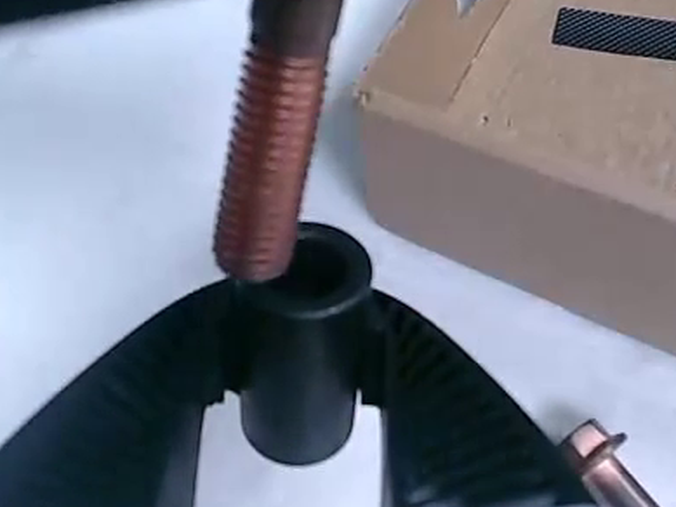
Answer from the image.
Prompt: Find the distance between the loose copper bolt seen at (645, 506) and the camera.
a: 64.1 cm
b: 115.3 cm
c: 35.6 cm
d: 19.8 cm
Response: d

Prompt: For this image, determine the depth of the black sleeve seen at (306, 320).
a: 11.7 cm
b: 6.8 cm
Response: a

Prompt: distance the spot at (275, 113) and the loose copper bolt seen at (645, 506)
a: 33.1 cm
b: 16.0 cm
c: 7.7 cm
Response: b

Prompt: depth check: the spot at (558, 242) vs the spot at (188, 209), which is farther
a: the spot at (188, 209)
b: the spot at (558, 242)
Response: a

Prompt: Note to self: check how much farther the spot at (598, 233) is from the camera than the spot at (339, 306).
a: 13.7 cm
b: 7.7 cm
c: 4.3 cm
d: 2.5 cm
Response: b

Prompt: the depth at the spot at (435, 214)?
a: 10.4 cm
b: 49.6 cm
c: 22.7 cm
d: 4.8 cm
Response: c

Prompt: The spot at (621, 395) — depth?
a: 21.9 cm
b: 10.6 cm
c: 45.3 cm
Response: a

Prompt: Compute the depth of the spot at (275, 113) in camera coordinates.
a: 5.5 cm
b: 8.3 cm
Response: b

